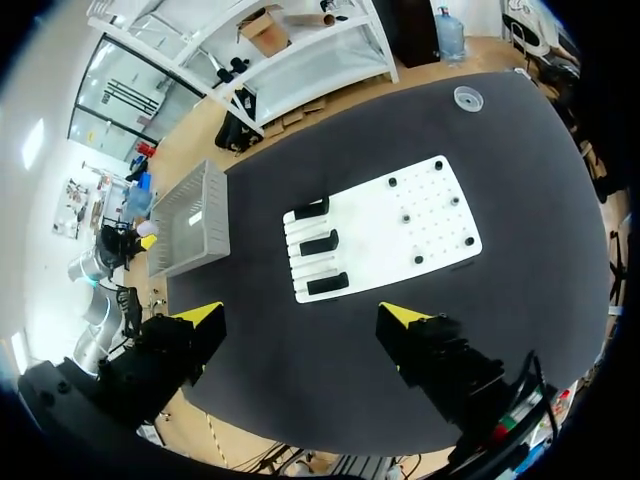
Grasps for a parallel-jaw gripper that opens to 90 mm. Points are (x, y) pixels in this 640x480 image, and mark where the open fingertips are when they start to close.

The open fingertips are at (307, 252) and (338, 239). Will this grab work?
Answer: No

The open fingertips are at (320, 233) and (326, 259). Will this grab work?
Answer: Yes

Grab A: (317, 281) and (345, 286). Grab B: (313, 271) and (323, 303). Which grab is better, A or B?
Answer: B

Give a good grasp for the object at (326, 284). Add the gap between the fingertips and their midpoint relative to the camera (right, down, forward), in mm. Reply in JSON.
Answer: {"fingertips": [[329, 270], [335, 298]], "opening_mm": 43, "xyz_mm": [36, 75, 305]}

